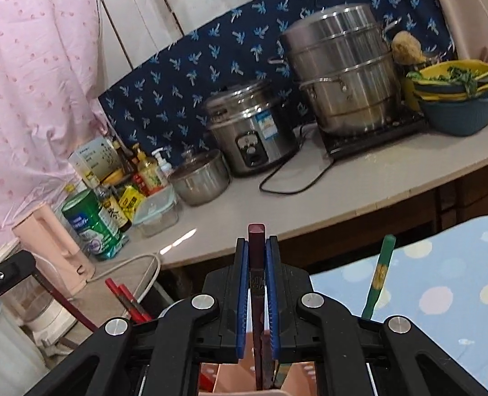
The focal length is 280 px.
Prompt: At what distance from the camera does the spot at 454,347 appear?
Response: About 8.6 in.

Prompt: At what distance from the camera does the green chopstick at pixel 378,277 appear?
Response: About 6.9 in.

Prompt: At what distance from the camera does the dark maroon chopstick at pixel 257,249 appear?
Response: About 4.5 in.

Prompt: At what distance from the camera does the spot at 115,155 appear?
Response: About 45.2 in.

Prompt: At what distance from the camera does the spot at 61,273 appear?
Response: About 23.1 in.

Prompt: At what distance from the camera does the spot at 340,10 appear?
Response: About 19.8 in.

